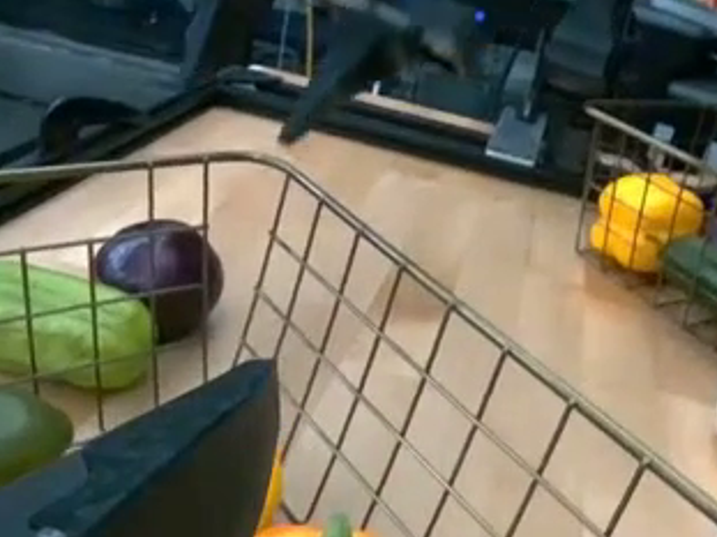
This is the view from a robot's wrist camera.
What's the z-distance of the spot at (556,153) from the camera? Use centimeters.
Answer: 74.5 centimetres
What's the z-distance of the spot at (393,222) from the camera? Use centimeters.
Answer: 62.8 centimetres
What's the z-distance of the spot at (635,395) from the camera? Use centimeters.
Answer: 45.1 centimetres
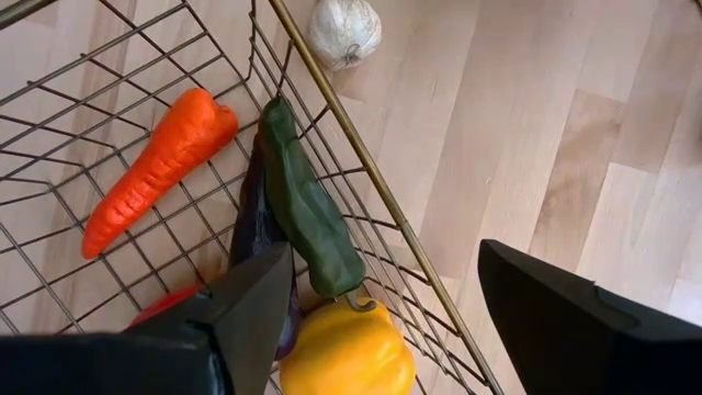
What's the z-distance of the spot at (386,114) from the camera? Use centimeters.
Answer: 26.8 centimetres
What's the z-distance of the spot at (330,32) from the camera? Use centimeters.
Answer: 21.9 centimetres
What's the z-distance of the spot at (348,70) from the camera? Use centimeters.
Answer: 26.2 centimetres
